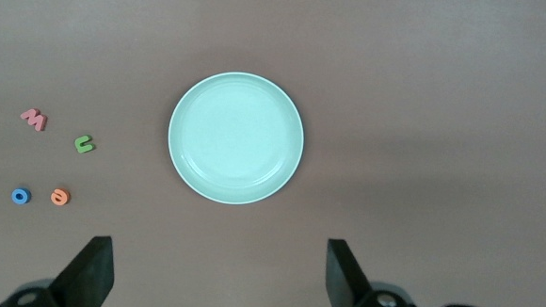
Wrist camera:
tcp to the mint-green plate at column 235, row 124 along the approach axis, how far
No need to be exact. about 15 in
